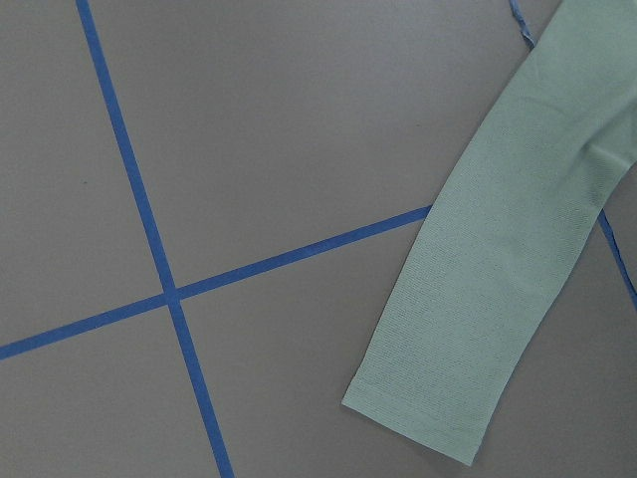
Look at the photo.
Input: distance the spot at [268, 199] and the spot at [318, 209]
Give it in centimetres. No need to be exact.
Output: 4 centimetres
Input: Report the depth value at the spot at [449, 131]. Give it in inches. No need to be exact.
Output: 17 inches
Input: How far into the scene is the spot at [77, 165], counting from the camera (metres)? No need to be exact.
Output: 0.39 metres
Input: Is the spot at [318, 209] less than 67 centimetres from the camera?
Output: yes
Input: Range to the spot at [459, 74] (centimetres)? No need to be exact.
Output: 45 centimetres
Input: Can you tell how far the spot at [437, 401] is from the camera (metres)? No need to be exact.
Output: 0.39 metres
